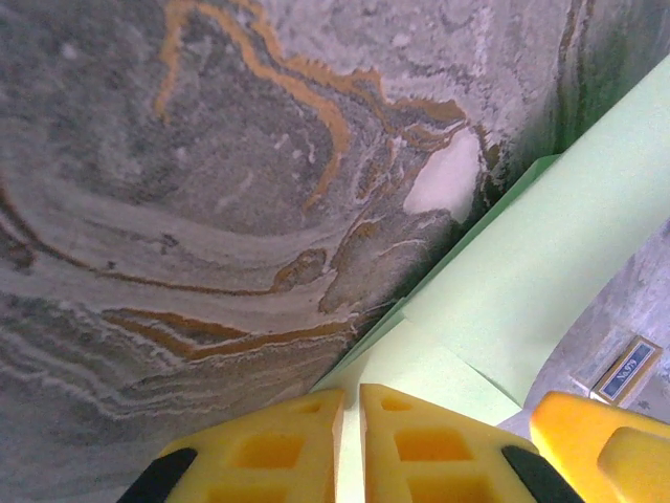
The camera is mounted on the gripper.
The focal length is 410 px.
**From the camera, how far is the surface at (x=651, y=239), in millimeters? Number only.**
195

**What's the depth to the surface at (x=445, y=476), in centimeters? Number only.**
5.7

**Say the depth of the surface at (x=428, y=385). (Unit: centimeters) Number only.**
11.7

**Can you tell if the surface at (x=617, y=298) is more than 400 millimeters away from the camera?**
no

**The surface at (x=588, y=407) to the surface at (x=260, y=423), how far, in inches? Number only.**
5.7

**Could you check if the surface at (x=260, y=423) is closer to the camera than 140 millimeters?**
yes

